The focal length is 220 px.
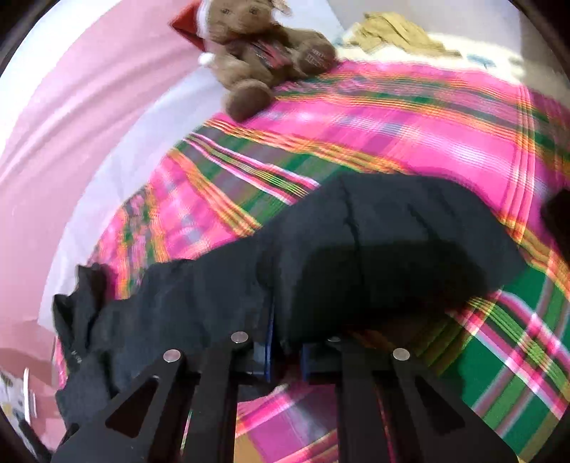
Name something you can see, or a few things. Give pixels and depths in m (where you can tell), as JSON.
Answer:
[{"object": "blanket", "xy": [392, 118], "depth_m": 0.233}, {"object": "yellowish cloth", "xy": [395, 32]}]

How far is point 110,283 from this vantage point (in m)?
0.386

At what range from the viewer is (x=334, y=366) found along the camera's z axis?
0.065 m

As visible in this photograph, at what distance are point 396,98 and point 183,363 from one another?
39.1cm

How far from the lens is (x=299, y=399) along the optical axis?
0.122 meters

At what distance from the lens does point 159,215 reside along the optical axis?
1.379 ft

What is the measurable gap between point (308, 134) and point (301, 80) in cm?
33.1

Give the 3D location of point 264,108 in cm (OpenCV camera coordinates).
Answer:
(-4.6, -31.3, 45.9)

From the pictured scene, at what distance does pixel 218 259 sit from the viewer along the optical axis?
0.148 m

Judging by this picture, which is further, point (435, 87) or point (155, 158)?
point (155, 158)

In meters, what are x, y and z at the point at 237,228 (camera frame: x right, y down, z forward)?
(-0.054, -0.013, 0.255)

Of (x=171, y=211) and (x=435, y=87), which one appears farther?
(x=171, y=211)

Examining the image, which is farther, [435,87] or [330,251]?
[435,87]

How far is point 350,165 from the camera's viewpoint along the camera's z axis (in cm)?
22.0

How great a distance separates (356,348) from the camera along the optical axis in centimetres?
6.9

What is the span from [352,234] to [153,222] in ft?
1.489

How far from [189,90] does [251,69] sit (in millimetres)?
266

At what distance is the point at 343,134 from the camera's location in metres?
0.257
